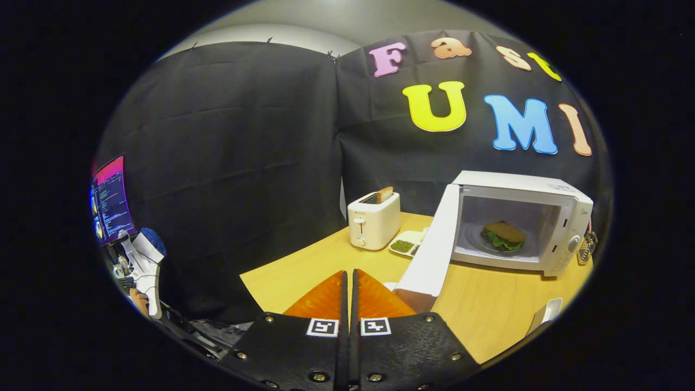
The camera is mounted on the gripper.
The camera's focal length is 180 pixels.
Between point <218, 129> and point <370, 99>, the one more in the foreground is point <218, 129>.
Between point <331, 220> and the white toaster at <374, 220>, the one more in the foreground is the white toaster at <374, 220>.
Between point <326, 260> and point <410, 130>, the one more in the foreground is point <326, 260>.
